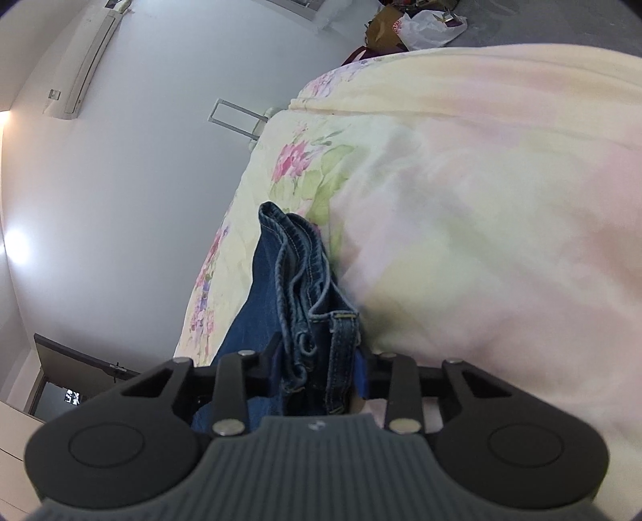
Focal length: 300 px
How far from the spot at pixel (x=78, y=299) is the point seen at (x=305, y=281) in m? A rough figure will do. Number only. -> 3.0
Does the spot at pixel (x=181, y=394) lie beyond 0.09 m of the camera? Yes or no? -> No
Check whether the distance from the camera to the point seen at (x=305, y=281) is below 0.4 m. Yes or no? -> Yes
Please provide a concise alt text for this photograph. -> A gripper holds a folded denim garment over a bed covered with a floral sheet.
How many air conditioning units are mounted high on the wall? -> One air conditioner
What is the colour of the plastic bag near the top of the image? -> The plastic bag is white.
